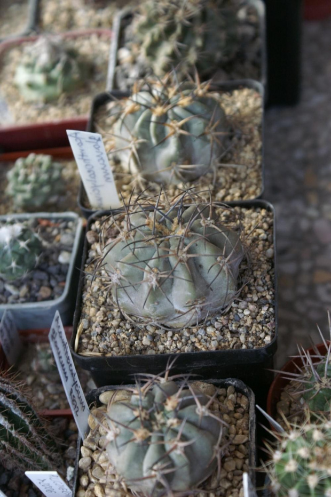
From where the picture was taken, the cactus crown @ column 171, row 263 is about 36.0 centimetres away.
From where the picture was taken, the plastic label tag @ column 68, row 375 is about 37.1 centimetres away.
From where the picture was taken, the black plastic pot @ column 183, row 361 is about 37.8 centimetres away.
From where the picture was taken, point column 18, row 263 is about 44.3 centimetres away.
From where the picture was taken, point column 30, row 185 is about 49.9 centimetres away.
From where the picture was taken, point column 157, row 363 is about 38.0 centimetres away.
